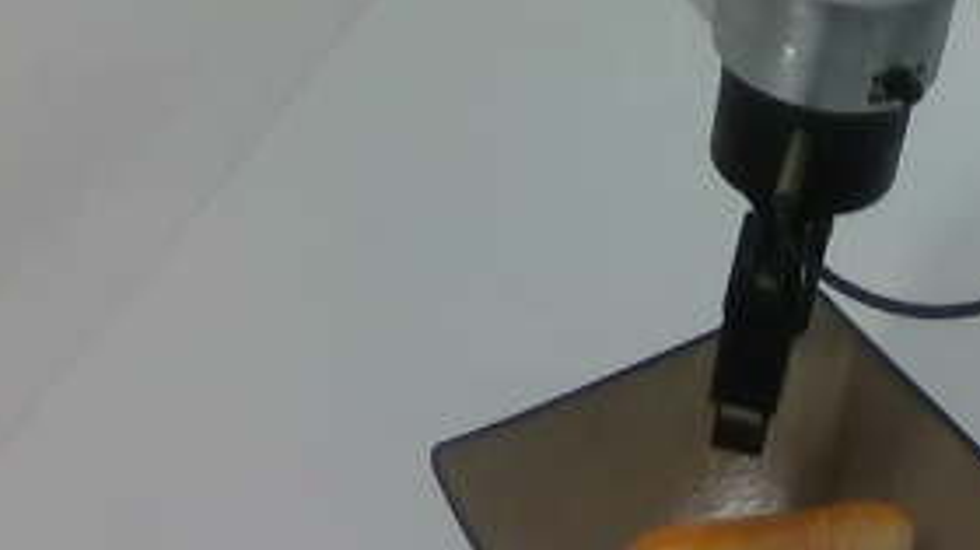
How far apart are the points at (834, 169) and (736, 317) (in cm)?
6.6
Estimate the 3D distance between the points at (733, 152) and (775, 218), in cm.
3.0
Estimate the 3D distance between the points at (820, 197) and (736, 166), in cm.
3.4
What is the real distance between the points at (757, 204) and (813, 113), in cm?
4.0
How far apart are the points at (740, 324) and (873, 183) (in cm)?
7.3
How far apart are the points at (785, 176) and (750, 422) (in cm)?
11.0
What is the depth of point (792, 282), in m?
0.821
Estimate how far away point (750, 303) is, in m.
0.795
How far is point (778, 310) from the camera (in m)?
0.793
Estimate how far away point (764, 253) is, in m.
0.815
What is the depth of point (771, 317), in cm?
79.5
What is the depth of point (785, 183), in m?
0.798
